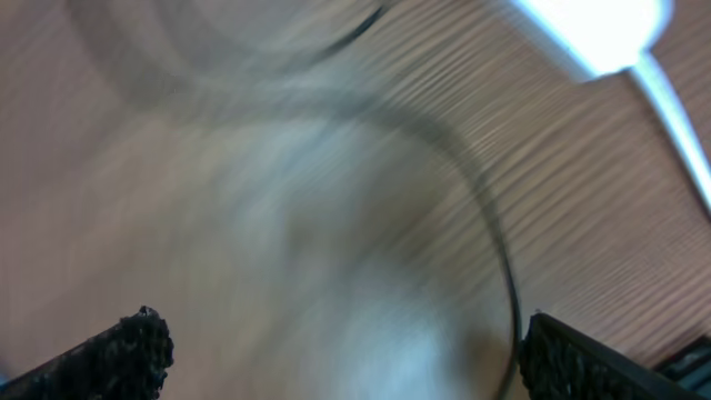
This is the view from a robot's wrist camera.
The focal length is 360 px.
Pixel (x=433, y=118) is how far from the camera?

About 26.0 cm.

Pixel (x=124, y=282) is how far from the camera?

About 25.9 cm.

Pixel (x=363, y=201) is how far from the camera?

About 26.2 cm.

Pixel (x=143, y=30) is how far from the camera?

About 24.8 cm.

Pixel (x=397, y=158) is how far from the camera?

About 26.1 cm.

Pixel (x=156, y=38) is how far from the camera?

About 24.9 cm.

